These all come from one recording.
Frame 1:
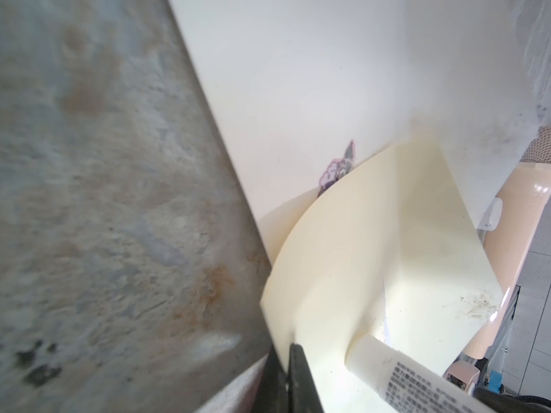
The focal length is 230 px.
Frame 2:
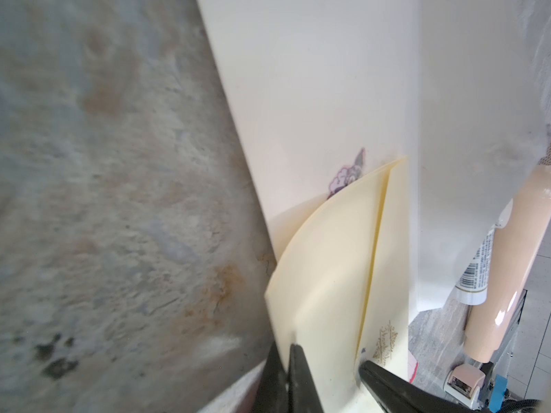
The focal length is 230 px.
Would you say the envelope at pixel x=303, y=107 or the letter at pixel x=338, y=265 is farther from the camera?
The letter.

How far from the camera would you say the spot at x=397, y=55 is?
Maybe 10.1 centimeters.

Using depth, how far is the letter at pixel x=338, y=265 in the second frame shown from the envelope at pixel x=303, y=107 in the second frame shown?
Looks like 6.6 centimeters.

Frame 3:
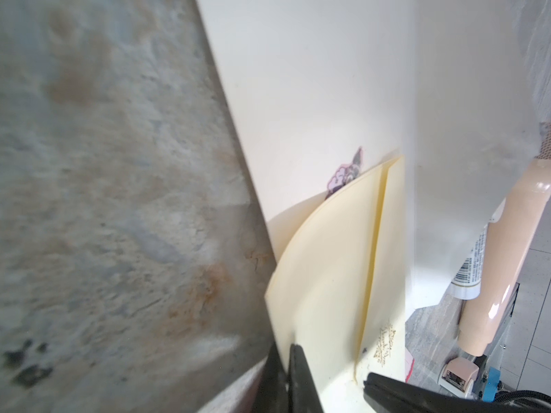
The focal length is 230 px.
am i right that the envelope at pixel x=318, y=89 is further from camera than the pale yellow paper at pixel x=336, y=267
No

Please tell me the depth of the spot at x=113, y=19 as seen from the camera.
The camera is 5.3 centimeters from the spot at x=113, y=19.

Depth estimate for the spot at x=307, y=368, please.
About 7.3 centimeters from the camera.

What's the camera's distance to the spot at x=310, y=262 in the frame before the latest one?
About 9.6 centimeters from the camera.

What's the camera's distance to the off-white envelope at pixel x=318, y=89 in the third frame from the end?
Looks like 8.4 centimeters.

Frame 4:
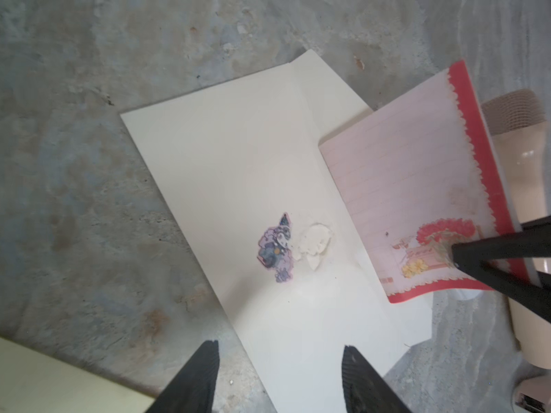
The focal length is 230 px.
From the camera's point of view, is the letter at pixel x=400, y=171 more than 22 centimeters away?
No

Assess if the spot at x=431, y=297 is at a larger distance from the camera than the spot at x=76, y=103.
Yes

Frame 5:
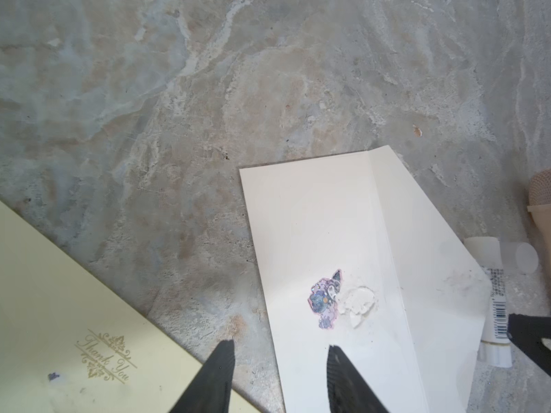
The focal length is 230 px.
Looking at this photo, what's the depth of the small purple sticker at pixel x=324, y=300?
17.0 centimeters, roughly.

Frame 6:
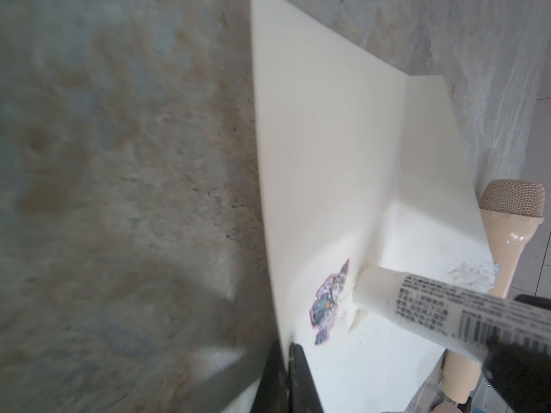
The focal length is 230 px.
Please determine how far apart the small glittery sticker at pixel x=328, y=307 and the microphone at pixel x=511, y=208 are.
Around 22.1 centimeters.

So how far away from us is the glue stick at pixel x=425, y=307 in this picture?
Estimated at 9.5 centimeters.

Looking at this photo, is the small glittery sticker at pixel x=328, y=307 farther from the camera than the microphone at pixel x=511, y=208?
No

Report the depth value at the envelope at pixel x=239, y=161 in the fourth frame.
14.7 centimeters from the camera.

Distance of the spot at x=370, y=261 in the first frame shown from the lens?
I'd estimate 12.2 centimeters.

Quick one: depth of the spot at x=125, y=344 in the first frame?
That's 6.5 centimeters.

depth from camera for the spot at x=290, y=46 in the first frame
Around 7.4 centimeters.

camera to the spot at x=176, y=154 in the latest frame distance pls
It's about 6.3 centimeters away.

